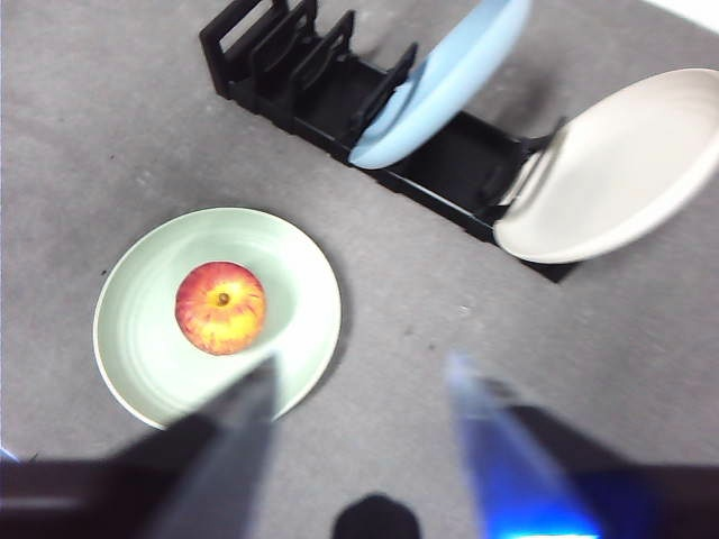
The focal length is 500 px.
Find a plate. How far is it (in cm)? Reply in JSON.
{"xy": [147, 349], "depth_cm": 42.3}
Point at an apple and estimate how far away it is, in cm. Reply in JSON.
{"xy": [221, 307], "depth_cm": 38.3}
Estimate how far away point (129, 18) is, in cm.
57.3
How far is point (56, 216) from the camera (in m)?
0.473
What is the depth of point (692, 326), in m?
0.467
